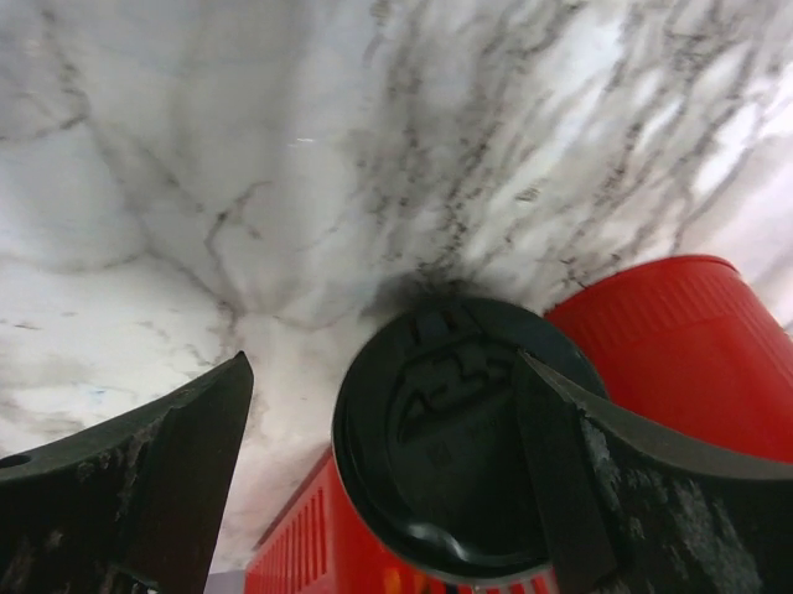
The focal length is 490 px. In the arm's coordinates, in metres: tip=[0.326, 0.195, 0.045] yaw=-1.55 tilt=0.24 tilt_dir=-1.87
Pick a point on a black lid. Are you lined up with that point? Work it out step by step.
Black lid: pixel (428, 446)
Where the gripper would land: (362, 289)
Error right in the image ≈ 0.010 m
Error up in the image ≈ -0.012 m
Image right, in the arm's axes = (cos(yaw), sin(yaw)) = (cos(-1.55), sin(-1.55)) = (0.021, -1.000)
Image up, in the arm's axes = (-sin(yaw), cos(yaw)) = (1.000, 0.021)
Move = error right × image right + error up × image up = 0.010 × (0.021, -1.000) + (-0.012) × (1.000, 0.021) = (-0.012, -0.010) m
New position = tip + move = (0.326, 0.195) + (-0.012, -0.010) = (0.314, 0.185) m
Distance to move = √((-0.012)² + (-0.010)²) = 0.016 m
Lined up (within 0.02 m)? 0.016 < 0.02, so yes
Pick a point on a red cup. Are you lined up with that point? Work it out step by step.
Red cup: pixel (687, 349)
Where the gripper would land: (362, 289)
Error right in the image ≈ 0.109 m
Error up in the image ≈ -0.017 m
Image right, in the arm's axes = (cos(yaw), sin(yaw)) = (cos(-1.55), sin(-1.55)) = (0.021, -1.000)
Image up, in the arm's axes = (-sin(yaw), cos(yaw)) = (1.000, 0.021)
Move = error right × image right + error up × image up = 0.109 × (0.021, -1.000) + (-0.017) × (1.000, 0.021) = (-0.015, -0.109) m
New position = tip + move = (0.326, 0.195) + (-0.015, -0.109) = (0.311, 0.086) m
Distance to move = √((-0.015)² + (-0.109)²) = 0.110 m
Lined up (within 0.02 m)? 0.110 ≥ 0.02, so no
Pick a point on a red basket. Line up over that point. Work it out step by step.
Red basket: pixel (317, 550)
Where the gripper would land: (362, 289)
Error right in the image ≈ -0.043 m
Error up in the image ≈ -0.148 m
Image right, in the arm's axes = (cos(yaw), sin(yaw)) = (cos(-1.55), sin(-1.55)) = (0.021, -1.000)
Image up, in the arm's axes = (-sin(yaw), cos(yaw)) = (1.000, 0.021)
Move = error right × image right + error up × image up = -0.043 × (0.021, -1.000) + (-0.148) × (1.000, 0.021) = (-0.149, 0.040) m
New position = tip + move = (0.326, 0.195) + (-0.149, 0.040) = (0.177, 0.235) m
Distance to move = √((-0.149)² + 0.040²) = 0.154 m
Lined up before the move (within 0.02 m)? 0.154 ≥ 0.02, so no
